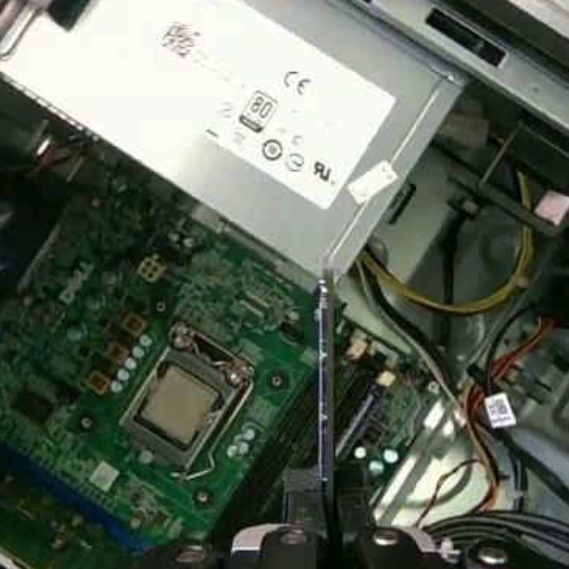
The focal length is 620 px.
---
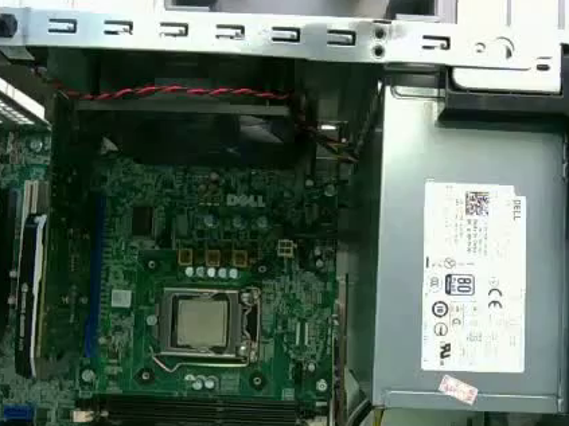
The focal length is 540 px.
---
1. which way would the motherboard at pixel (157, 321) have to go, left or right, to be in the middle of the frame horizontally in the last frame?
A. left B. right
B. right
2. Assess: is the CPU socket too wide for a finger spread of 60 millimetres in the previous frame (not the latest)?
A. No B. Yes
A. No
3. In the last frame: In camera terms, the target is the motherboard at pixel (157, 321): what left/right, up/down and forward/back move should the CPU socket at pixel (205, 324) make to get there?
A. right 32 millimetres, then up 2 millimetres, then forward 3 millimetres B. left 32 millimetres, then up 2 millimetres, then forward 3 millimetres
B. left 32 millimetres, then up 2 millimetres, then forward 3 millimetres
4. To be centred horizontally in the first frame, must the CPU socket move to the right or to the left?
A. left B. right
B. right
